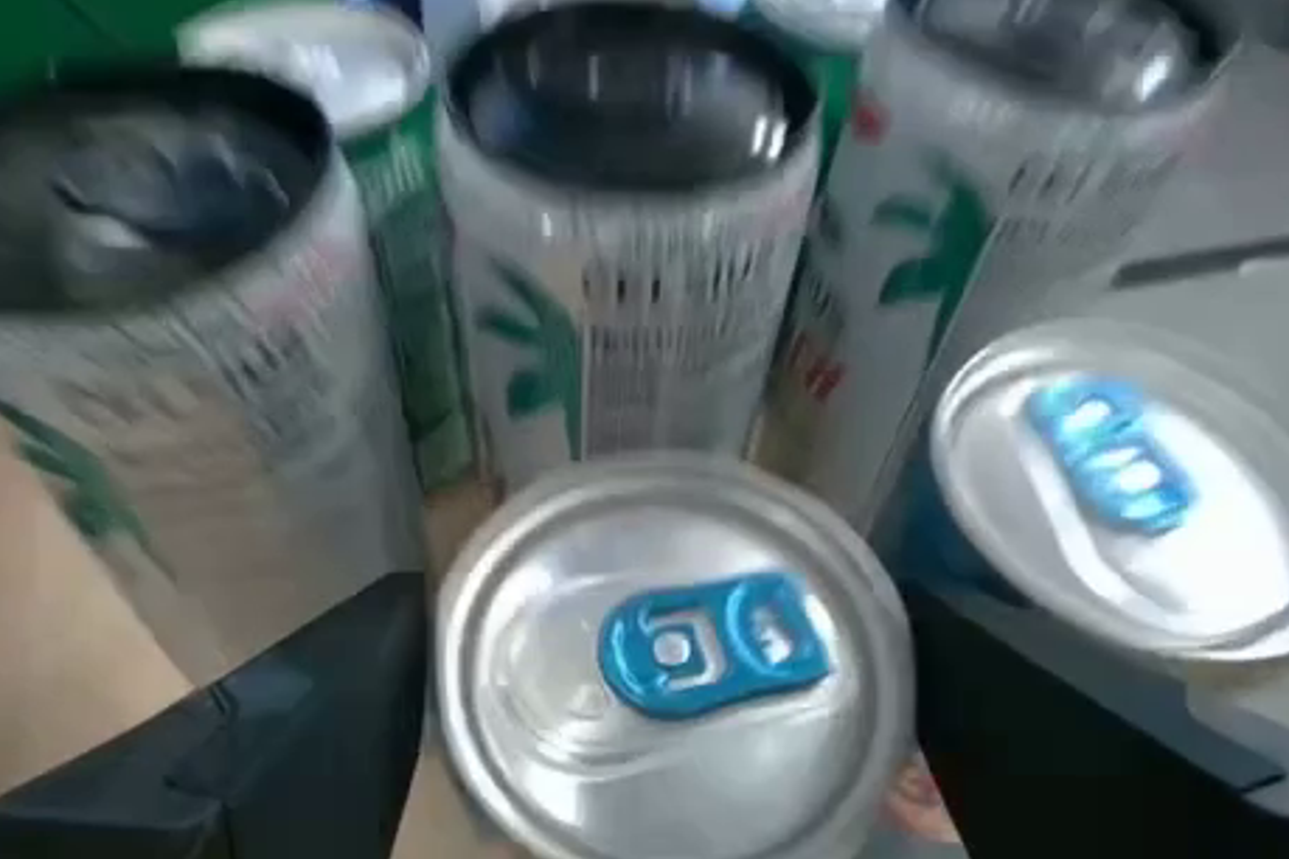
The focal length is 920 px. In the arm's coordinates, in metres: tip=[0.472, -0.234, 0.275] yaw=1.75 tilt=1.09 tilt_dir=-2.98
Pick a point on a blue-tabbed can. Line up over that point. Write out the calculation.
Blue-tabbed can: pixel (672, 666)
Where the gripper would land: (687, 629)
Offset right in the image ≈ -0.003 m
Offset up in the image ≈ -0.013 m
Image right, in the arm's axes = (cos(yaw), sin(yaw)) = (cos(1.75), sin(1.75)) = (-0.178, 0.984)
Image up, in the arm's axes = (-sin(yaw), cos(yaw)) = (-0.984, -0.178)
Move = offset right × image right + offset up × image up = -0.003 × (-0.178, 0.984) + (-0.013) × (-0.984, -0.178) = (0.013, -0.001) m
Goal = tip + move = (0.472, -0.234) + (0.013, -0.001) = (0.485, -0.235) m
Distance to move = √(0.013² + (-0.001)²) = 0.013 m
Already lined up (within 0.02 m)? 0.013 < 0.02, so yes
